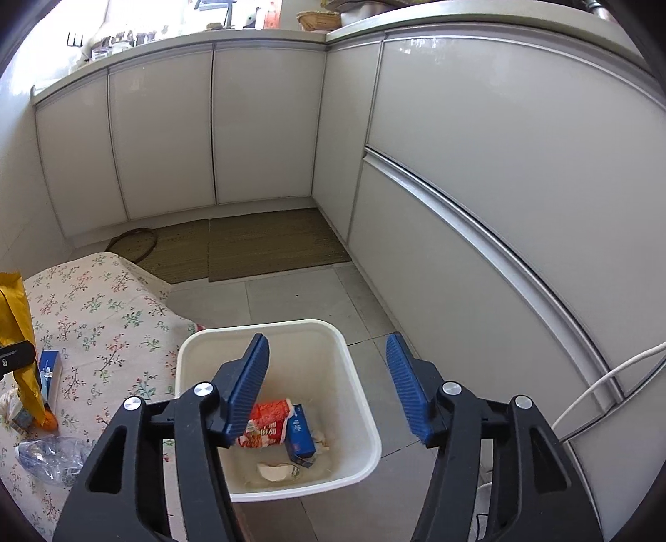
Query: Which of the spot at pixel (538, 354) and the spot at pixel (280, 254) is at the greater distance from the camera?
Result: The spot at pixel (280, 254) is more distant.
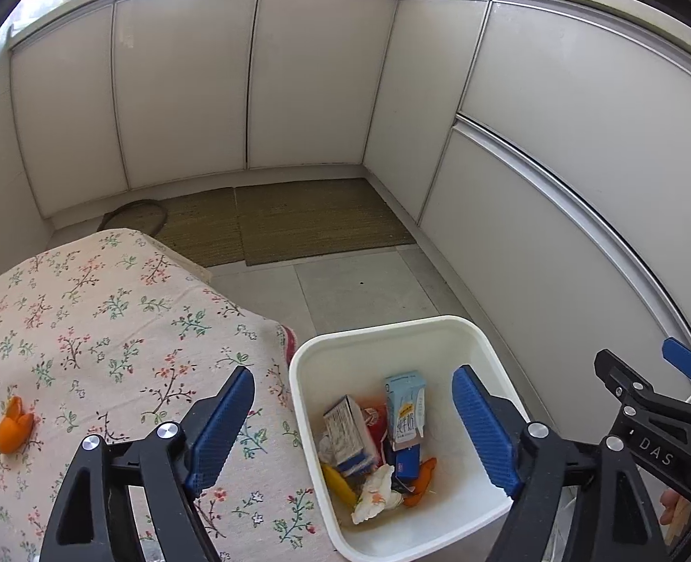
Query: Which of the spot at pixel (567, 502) and the spot at pixel (319, 524) is at the greater distance from the camera?
Result: The spot at pixel (567, 502) is more distant.
